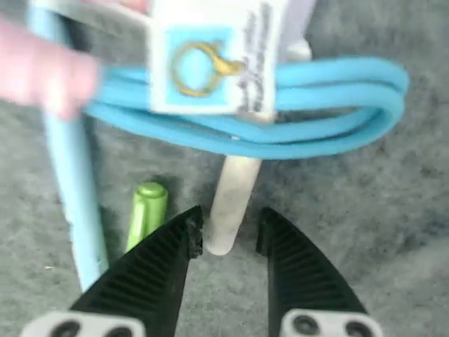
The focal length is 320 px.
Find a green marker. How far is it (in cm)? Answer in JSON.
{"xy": [143, 210], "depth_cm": 11.6}
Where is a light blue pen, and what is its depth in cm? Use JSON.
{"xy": [70, 189], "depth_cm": 11.6}
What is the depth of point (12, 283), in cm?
13.5
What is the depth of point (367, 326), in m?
0.073
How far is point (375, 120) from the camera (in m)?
0.101
